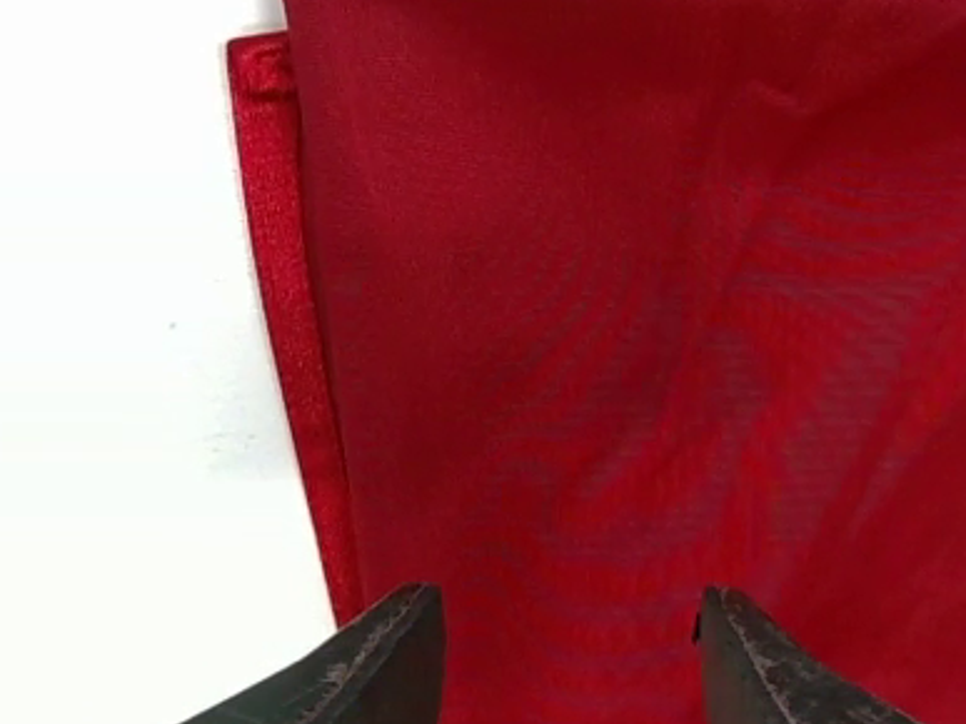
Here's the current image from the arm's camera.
Q: how far is the red fabric at x=854, y=275 in front of gripper along the direction its pointing
In cm, please. Tell me briefly.
A: The red fabric at x=854, y=275: 8.5 cm.
Q: quick check: the red fabric at x=854, y=275 left or right of the tool tip
Answer in a sentence.
A: For the red fabric at x=854, y=275, it's right.
